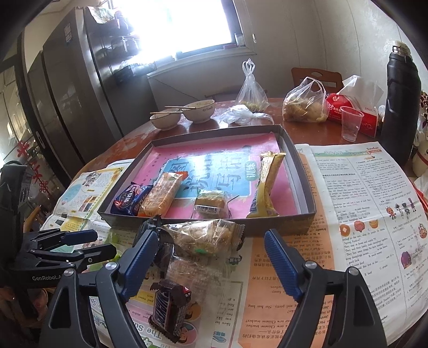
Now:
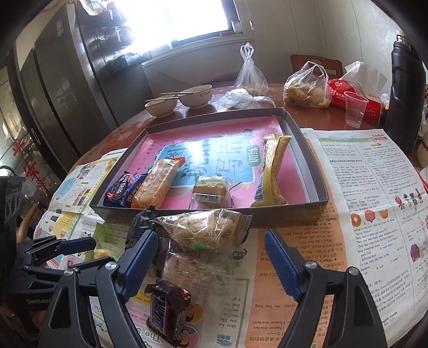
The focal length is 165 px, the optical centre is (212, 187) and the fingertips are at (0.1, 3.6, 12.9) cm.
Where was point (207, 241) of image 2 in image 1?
[207, 246]
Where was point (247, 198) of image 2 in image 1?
[243, 210]
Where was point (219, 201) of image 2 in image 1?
[218, 213]
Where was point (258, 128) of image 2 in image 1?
[256, 144]
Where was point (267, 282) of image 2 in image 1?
[259, 285]
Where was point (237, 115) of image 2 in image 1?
[237, 132]
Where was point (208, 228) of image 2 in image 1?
[207, 235]
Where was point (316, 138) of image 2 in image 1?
[311, 154]
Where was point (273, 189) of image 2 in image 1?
[266, 202]
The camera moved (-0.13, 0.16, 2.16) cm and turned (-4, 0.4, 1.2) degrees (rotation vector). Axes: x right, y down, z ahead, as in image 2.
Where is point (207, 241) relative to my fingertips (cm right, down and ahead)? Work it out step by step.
Same point in image 1: (207, 246)
Lens distortion: small
Corrected for the turn = (207, 246) rotated by (4, -0.4, -1.2) degrees = (207, 233)
Shift in y = 233 − 241 = -8 px, too small to triangulate
Depth ≈ 11.6 cm
Right of the camera = (x − centre x) × depth / focal length = (207 − 212) × 11.6 / 165 = -0.4 cm
Down from the camera = (y − centre y) × depth / focal length = (241 − 187) × 11.6 / 165 = 3.8 cm
From the fingertips = (right, down, depth) − fingertips = (-0.4, 3.8, 11.6) − (0.1, 3.6, 12.9) = (-0.5, 0.2, -1.3) cm
If I closed now, would that point be between the fingertips? yes
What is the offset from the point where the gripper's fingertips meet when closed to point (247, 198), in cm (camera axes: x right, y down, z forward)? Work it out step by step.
Same point in image 1: (243, 210)
Lens distortion: small
Corrected for the turn = (243, 210) rotated by (4, -0.4, -1.2) degrees = (242, 198)
Shift in x = 242 − 247 = -5 px, too small to triangulate
Depth ≈ 18.3 cm
Right of the camera = (x − centre x) × depth / focal length = (247 − 212) × 18.3 / 165 = 3.9 cm
Down from the camera = (y − centre y) × depth / focal length = (198 − 187) × 18.3 / 165 = 1.2 cm
From the fingertips = (right, down, depth) − fingertips = (3.9, 1.2, 18.3) − (0.1, 3.6, 12.9) = (3.8, -2.4, 5.4) cm
If I closed now, would that point be between the fingertips? no
